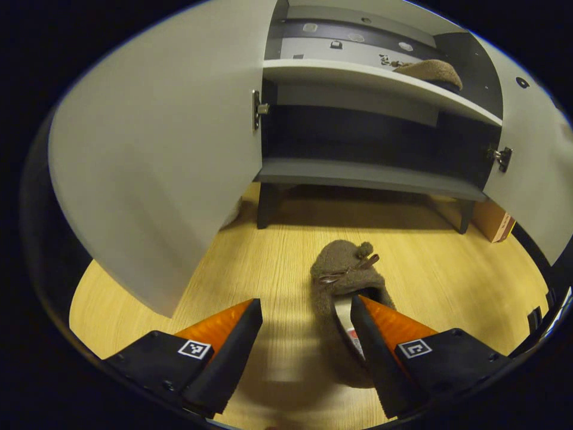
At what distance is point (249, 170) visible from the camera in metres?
0.273

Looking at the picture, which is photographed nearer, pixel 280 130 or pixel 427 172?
pixel 427 172

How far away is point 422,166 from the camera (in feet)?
1.238

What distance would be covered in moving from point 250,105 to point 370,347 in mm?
314

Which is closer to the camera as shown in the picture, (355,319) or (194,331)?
(194,331)

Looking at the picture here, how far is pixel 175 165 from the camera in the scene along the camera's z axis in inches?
4.46

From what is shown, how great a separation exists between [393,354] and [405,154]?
55.1 centimetres

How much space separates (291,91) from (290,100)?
0.034 m

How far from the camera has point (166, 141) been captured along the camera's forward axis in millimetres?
97

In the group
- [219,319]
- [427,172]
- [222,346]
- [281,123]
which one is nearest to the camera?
[222,346]

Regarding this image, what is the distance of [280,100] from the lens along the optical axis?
447 millimetres

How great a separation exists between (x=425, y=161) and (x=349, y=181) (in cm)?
30.8

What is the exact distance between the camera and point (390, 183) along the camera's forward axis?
307 mm

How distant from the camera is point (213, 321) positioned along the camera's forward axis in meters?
0.106

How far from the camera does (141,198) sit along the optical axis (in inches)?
3.34

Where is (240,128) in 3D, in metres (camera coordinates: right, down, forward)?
(-0.060, -0.122, 0.211)

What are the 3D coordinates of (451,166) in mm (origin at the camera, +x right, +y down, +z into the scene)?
(474, -168, 385)

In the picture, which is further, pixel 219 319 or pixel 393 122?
pixel 393 122

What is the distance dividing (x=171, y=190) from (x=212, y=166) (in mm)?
64

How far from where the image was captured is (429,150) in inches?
18.43

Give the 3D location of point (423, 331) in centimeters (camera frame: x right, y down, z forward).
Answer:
(7.7, 7.8, 6.9)

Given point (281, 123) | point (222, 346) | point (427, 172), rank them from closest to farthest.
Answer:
point (222, 346), point (427, 172), point (281, 123)

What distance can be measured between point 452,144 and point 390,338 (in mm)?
601
